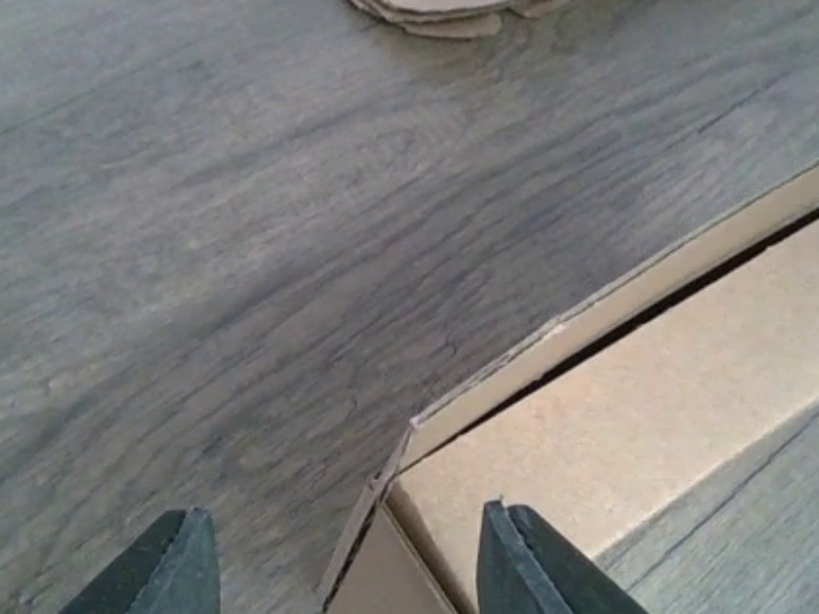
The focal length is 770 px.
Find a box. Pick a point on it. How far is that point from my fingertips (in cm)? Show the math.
Where the fingertips would meet: pixel (350, 553), depth ≈ 9.5 cm
Box: pixel (685, 365), depth ≈ 14.2 cm
Forward = object depth - fingertip depth = 14.2 - 9.5 = 4.7 cm
Right of the fingertips ≈ 6.3 cm
Down from the fingertips ≈ -1.8 cm
Straight-line distance = √(forward² + right² + down²) = √(4.7² + 6.3² + (-1.8)²) = 8.1 cm
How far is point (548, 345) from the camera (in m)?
0.14
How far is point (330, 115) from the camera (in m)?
0.35
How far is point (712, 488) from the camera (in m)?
0.27
